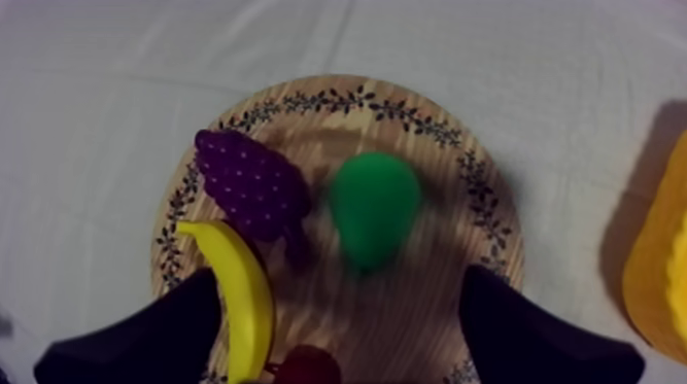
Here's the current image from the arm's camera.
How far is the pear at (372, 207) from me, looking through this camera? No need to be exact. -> It's about 26 cm away.
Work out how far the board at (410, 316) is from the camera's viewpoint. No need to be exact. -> Somewhere near 28 cm.
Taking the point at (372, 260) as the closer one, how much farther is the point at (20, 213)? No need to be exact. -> Looks like 11 cm.
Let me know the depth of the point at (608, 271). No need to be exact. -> About 27 cm.
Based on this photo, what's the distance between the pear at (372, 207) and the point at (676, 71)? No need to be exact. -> I'd say 34 cm.
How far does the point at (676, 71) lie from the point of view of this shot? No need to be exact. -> 28 cm from the camera.
